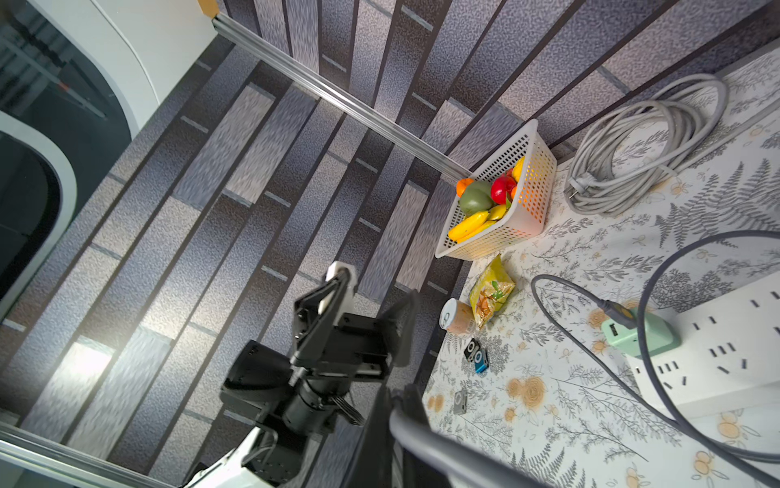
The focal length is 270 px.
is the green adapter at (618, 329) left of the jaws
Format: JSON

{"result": false}

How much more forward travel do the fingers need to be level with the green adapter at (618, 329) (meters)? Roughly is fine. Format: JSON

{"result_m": 0.15}

